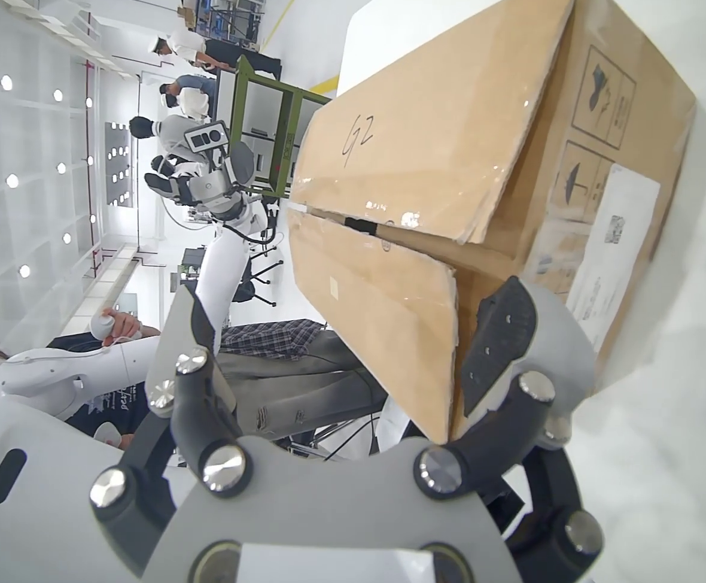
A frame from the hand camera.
The estimated depth of point column 231, row 234 from the camera is 54.8 cm.
The camera depth at point column 524, row 103 is 10.7 cm.
Along the camera's viewing axis, point column 279, row 175 is 175.7 cm out.
Point column 348, row 531 sits 5.3 cm from the camera.
Between point column 348, row 531 and point column 489, row 99, the distance is 16.0 cm.
The camera sees point column 137, row 349 at a depth of 56.8 cm.
